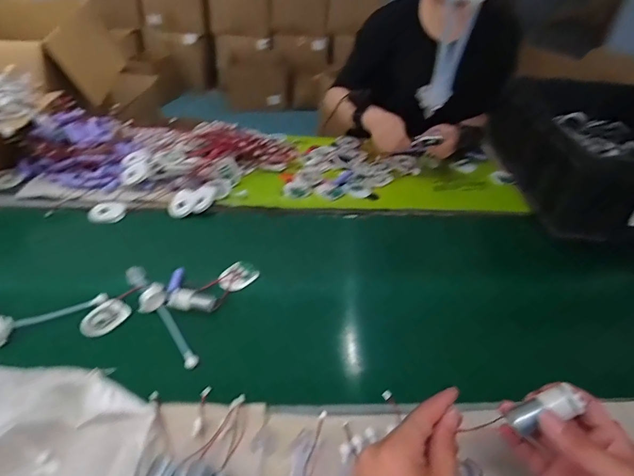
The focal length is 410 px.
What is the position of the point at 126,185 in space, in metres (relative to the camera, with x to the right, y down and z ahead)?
(-0.391, -0.107, 0.843)

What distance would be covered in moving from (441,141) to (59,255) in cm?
88.7

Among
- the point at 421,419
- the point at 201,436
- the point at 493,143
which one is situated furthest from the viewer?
the point at 493,143

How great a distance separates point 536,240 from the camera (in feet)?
2.71

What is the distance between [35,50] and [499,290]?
1.47 m

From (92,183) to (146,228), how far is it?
150 mm

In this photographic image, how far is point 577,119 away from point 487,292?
0.47 m

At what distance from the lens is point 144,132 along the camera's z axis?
3.305ft

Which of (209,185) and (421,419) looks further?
(209,185)

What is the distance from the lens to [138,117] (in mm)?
2243

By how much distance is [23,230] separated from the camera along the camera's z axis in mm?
906

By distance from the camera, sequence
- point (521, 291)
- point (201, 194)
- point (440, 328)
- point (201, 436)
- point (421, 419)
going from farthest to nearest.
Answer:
1. point (440, 328)
2. point (521, 291)
3. point (201, 194)
4. point (201, 436)
5. point (421, 419)

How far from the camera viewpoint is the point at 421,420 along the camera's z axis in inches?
12.97

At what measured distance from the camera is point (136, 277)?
2.114ft

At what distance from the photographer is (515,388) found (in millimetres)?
1202

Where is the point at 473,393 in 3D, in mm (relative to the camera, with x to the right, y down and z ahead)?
(485, 479, 1274)

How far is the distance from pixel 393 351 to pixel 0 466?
1110 millimetres

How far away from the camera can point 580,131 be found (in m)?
0.99

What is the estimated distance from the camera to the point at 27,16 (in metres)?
1.67

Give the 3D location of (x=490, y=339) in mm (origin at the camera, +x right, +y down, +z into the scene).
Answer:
(482, 281, 1142)

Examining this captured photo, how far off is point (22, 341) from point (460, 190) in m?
0.85

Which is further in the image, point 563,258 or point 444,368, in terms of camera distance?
point 444,368

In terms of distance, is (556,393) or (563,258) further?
(563,258)
